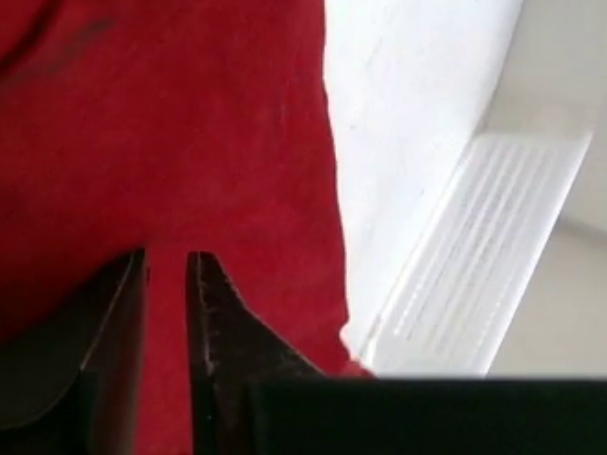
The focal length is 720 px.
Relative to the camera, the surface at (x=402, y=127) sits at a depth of 39.3 cm.
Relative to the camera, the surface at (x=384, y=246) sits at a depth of 52.2 cm.
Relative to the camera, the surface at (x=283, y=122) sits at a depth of 18.9 cm.
